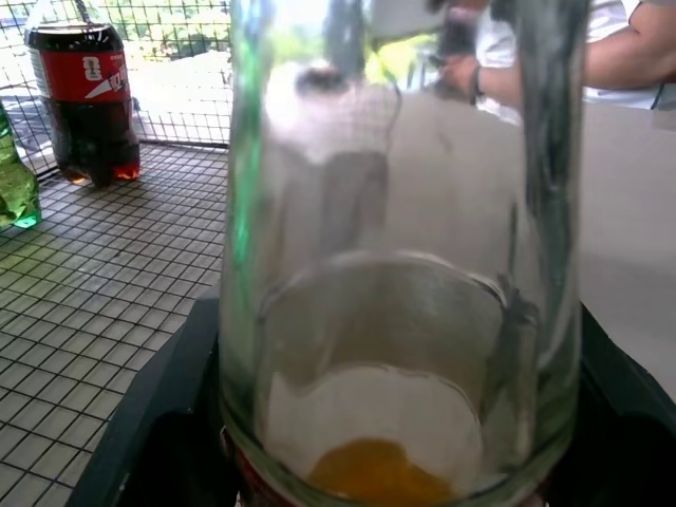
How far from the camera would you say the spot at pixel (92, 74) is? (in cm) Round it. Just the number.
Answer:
30
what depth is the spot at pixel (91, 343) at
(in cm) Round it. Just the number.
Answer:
20
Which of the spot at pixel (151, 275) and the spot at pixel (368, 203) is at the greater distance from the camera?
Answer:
spot at pixel (151, 275)
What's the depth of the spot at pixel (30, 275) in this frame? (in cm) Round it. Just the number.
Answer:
25
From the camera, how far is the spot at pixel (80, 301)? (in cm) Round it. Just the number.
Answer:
23
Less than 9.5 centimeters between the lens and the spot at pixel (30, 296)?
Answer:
no
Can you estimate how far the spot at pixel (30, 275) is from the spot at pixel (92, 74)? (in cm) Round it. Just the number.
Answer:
15
